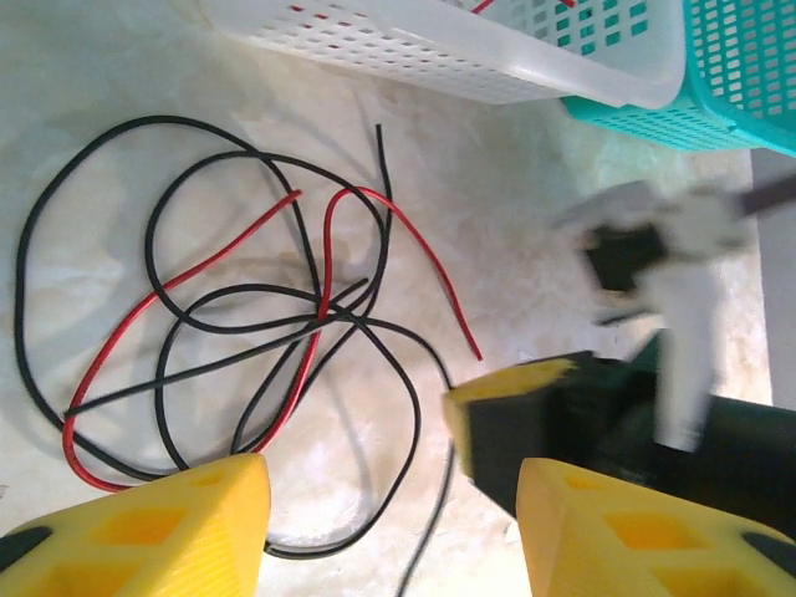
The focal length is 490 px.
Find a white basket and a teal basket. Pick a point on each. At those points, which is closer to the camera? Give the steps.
White basket: pixel (499, 55), depth ~ 17.9 cm
Teal basket: pixel (739, 55), depth ~ 44.7 cm
Depths: 17.9 < 44.7
Closer: white basket
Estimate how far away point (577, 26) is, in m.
0.289
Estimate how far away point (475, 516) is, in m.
0.298
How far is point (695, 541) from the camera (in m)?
0.064
